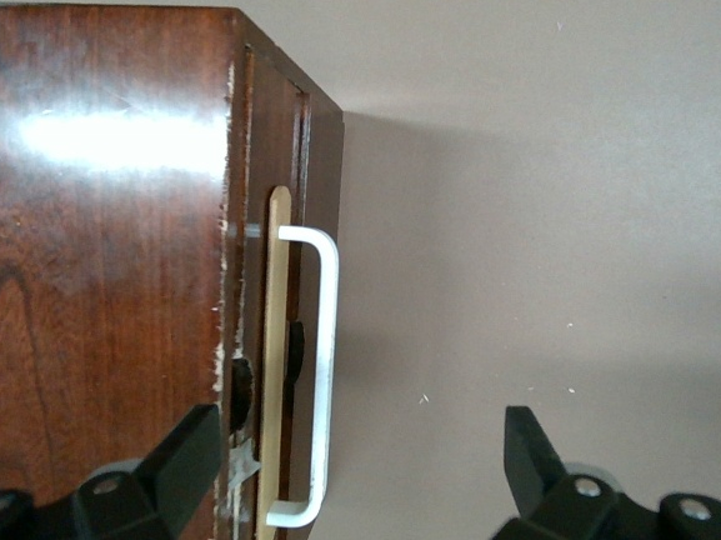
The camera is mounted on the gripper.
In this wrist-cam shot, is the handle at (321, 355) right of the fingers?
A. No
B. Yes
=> A
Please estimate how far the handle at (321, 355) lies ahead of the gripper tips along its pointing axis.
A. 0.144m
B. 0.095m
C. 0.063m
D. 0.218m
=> B
